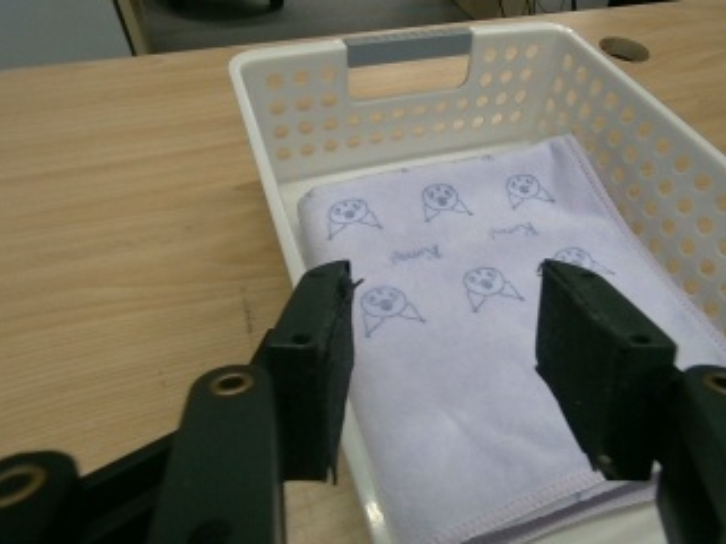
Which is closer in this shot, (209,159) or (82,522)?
(82,522)

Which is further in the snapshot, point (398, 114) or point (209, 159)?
point (209, 159)

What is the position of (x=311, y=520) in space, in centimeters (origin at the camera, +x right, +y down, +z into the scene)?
(-2.0, 9.9, 19.7)

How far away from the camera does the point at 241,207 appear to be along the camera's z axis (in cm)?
30.7

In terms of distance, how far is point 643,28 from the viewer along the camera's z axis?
49.3cm

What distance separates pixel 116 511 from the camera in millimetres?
64

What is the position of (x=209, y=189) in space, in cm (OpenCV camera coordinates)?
(-9.6, -5.2, 31.7)

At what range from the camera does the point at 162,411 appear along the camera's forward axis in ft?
0.738

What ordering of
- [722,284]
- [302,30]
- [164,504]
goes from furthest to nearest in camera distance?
[302,30] → [722,284] → [164,504]

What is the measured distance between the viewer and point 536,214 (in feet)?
0.892

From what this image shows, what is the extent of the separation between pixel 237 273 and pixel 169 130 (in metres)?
0.143

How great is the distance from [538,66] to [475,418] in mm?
238

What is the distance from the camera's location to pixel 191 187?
318mm

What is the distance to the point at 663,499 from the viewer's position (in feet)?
0.224

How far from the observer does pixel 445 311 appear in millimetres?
226

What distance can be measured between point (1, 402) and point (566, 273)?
9.70 inches

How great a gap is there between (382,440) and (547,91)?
0.842 feet

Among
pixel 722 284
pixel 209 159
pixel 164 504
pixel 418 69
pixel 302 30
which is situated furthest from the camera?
pixel 302 30

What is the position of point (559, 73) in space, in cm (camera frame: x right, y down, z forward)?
(12.6, -12.8, 30.8)

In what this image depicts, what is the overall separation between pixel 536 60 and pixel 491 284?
169 millimetres

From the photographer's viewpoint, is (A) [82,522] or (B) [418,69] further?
(B) [418,69]

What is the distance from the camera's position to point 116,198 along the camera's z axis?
31.0 cm

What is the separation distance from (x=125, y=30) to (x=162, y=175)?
3.702 ft
